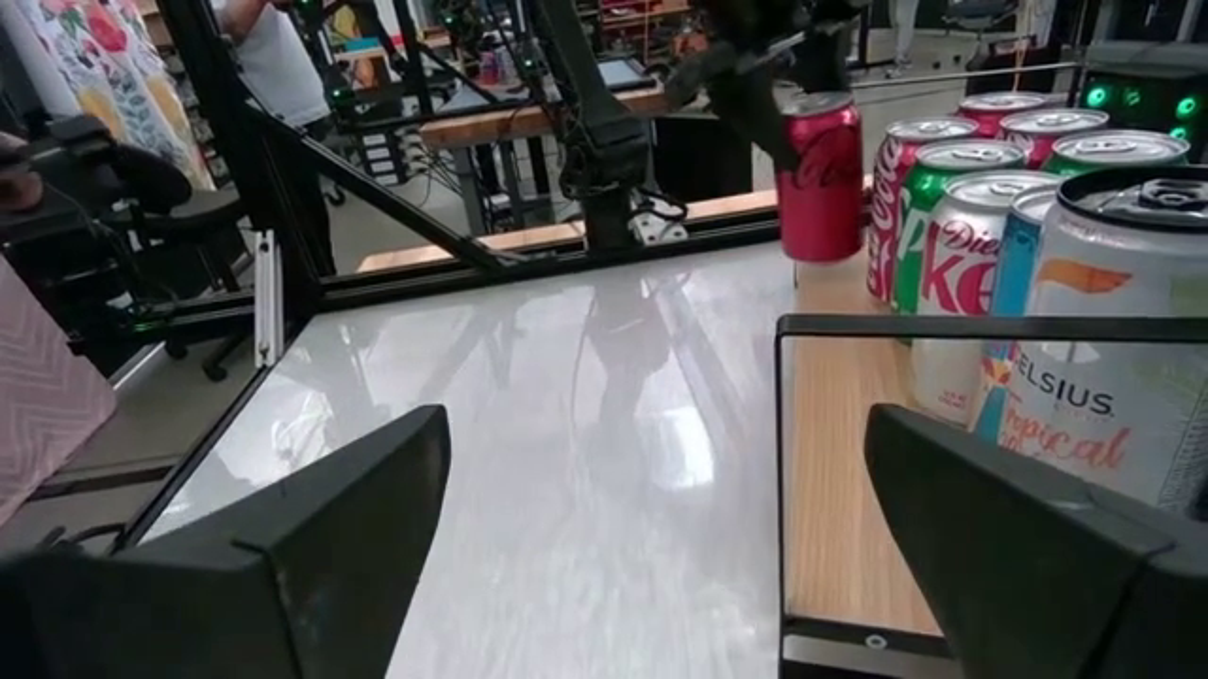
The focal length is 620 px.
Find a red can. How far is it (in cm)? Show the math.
Location: (820, 191)
Edges: (819, 93), (819, 261)
Size in the image = 261 - 93 = 168 px
Physical size: about 12.5 cm
Distance from the camera = focal length * physical size / size in the image = 620 * 12.5 / 168 = 46.1 cm
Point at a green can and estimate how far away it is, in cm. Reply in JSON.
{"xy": [1101, 149], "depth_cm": 31.0}
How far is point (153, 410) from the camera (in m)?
2.372
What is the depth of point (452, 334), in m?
0.626
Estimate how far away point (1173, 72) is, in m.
2.542
